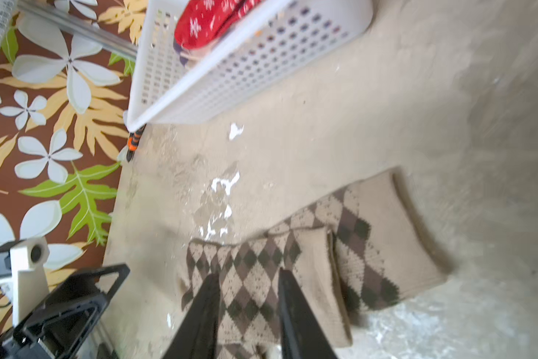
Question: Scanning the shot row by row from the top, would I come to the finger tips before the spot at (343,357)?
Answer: yes

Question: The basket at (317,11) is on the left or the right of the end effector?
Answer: right

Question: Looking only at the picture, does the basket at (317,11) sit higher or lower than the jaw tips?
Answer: higher

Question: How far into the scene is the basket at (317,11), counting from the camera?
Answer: 0.168m

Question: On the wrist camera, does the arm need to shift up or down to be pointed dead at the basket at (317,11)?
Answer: up

